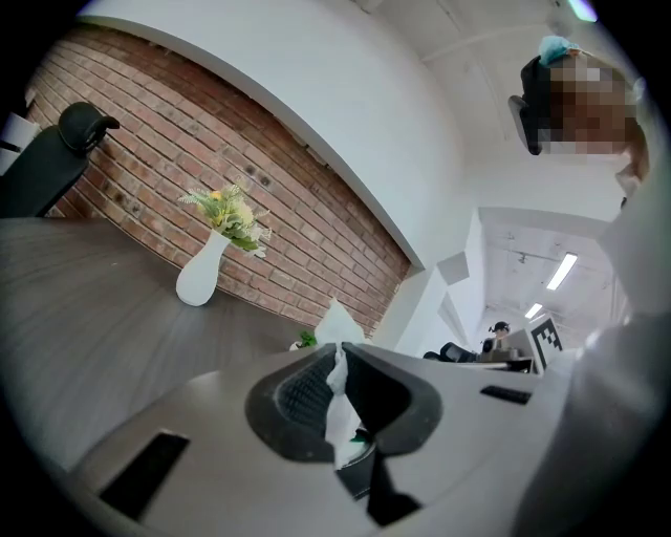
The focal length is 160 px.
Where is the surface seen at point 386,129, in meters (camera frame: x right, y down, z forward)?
(0.245, -0.691, 0.617)

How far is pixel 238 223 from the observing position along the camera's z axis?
13.36 inches

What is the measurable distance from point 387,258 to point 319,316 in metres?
0.55

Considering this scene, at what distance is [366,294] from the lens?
0.95 metres

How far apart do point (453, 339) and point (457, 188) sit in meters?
3.06

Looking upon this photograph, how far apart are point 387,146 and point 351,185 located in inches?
11.24

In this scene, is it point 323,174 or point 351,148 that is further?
point 323,174

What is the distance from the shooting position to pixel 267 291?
24.63 inches

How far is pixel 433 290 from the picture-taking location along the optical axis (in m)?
1.05

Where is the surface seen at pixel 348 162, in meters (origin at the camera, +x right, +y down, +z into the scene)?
(0.046, -0.421, 0.554)

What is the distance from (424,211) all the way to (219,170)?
1.07m

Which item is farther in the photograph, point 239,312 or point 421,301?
point 421,301

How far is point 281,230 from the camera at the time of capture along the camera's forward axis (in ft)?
2.00

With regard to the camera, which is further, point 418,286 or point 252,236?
point 418,286

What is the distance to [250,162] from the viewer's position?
48.1 cm

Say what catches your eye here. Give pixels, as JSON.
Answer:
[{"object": "tissue", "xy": [339, 411]}]

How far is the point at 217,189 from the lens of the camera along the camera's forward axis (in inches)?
17.52

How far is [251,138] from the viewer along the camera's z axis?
17.94 inches
